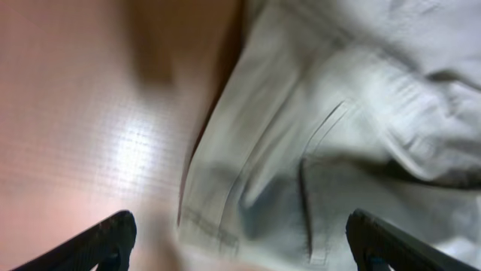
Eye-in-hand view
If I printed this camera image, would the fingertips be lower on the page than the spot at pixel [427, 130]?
yes
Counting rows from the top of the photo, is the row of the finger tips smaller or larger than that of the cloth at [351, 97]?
larger
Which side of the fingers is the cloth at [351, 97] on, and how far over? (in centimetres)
right by 8.8 cm
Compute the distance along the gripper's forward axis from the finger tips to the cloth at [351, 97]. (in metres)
0.119 m
